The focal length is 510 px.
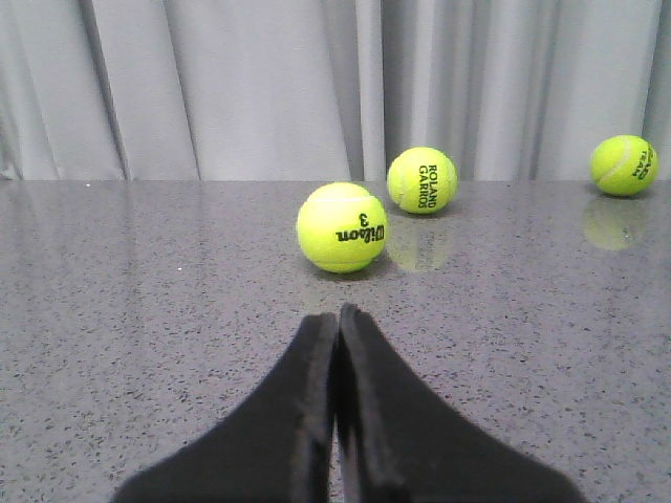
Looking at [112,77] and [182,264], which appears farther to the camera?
[112,77]

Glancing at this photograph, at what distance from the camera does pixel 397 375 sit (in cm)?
8.7

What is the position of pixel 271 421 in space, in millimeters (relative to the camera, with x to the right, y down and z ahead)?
(-9, 27, 71)

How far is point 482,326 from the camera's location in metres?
0.31

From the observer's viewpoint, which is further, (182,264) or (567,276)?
(182,264)

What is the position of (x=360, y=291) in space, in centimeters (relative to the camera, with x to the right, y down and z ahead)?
(1.6, 4.4, 35.7)

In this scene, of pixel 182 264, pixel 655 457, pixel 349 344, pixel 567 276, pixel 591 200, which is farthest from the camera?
pixel 591 200

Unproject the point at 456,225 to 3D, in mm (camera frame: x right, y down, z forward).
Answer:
(113, -2, 486)

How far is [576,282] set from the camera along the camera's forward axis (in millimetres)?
367

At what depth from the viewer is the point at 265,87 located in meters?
0.61

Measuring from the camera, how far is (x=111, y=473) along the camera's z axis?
0.21 m

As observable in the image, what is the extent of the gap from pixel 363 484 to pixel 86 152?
2.173 feet

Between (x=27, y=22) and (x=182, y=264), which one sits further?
(x=27, y=22)

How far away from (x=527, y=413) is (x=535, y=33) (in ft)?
1.60

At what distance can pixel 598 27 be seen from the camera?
0.58 m

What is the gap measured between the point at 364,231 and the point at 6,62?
1.697 feet

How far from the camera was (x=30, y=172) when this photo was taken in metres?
0.66

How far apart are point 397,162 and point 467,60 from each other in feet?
0.62

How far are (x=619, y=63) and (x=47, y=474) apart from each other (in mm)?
648

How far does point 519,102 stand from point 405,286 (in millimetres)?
357

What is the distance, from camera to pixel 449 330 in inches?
12.16

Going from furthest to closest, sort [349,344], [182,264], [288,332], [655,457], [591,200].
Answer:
[591,200] > [182,264] > [288,332] > [655,457] > [349,344]

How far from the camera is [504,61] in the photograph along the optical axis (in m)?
0.59
